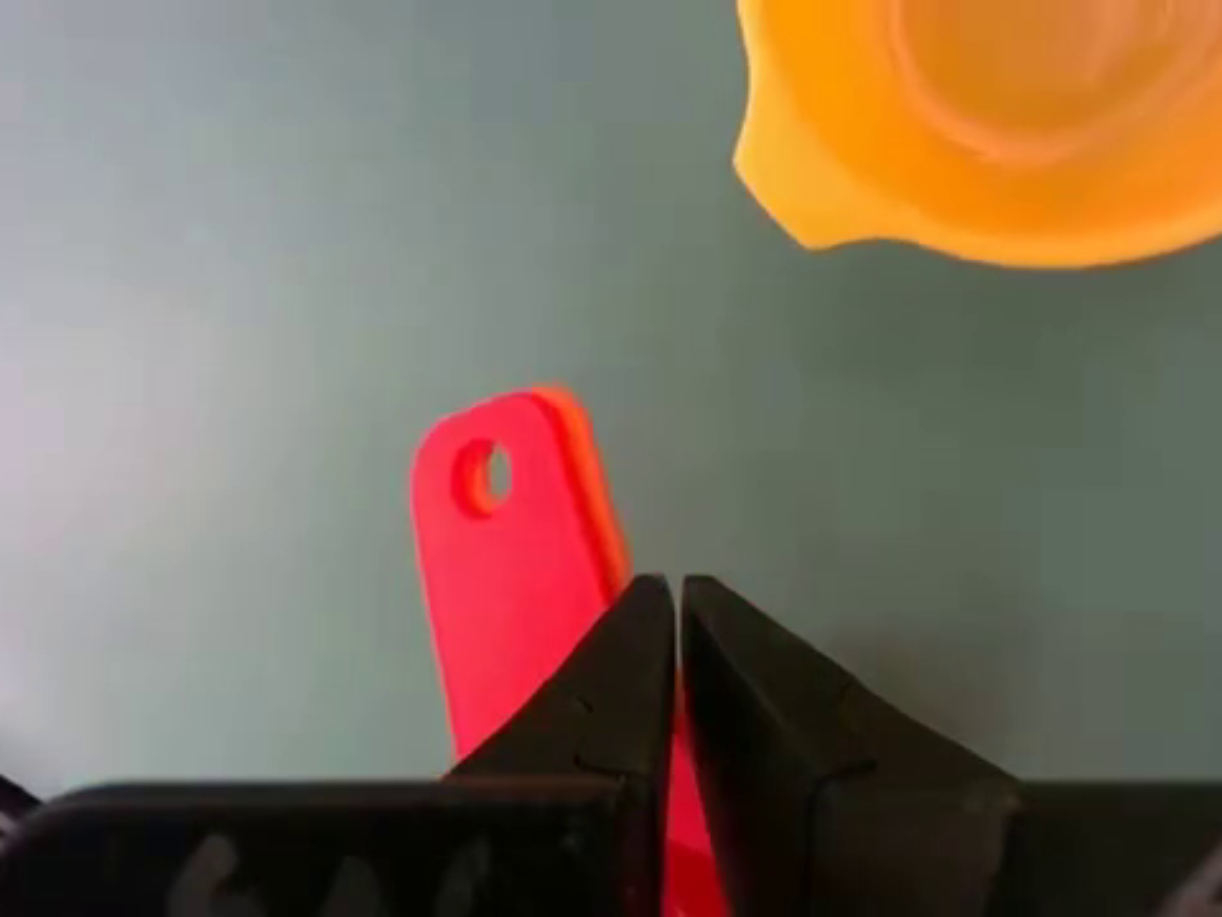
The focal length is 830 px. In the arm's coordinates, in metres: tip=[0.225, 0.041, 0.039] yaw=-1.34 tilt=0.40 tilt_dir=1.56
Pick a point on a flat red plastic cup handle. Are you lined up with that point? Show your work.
Flat red plastic cup handle: at (518, 548)
Where the gripper would land: (755, 509)
Error right in the image ≈ -0.021 m
Error up in the image ≈ 0.008 m, ignoring height (the point only appears below the landing spot because of the viewpoint)
Image right, in the arm's axes = (cos(yaw), sin(yaw)) = (cos(-1.34), sin(-1.34)) = (0.229, -0.973)
Image up, in the arm's axes = (-sin(yaw), cos(yaw)) = (0.973, 0.229)
Move = error right × image right + error up × image up = -0.021 × (0.229, -0.973) + 0.008 × (0.973, 0.229) = (0.003, 0.022) m
Target = tip + move = (0.225, 0.041) + (0.003, 0.022) = (0.228, 0.063) m
Distance to move = √(0.003² + 0.022²) = 0.022 m
Lined up (within 0.02 m)? 0.022 ≥ 0.02, so no
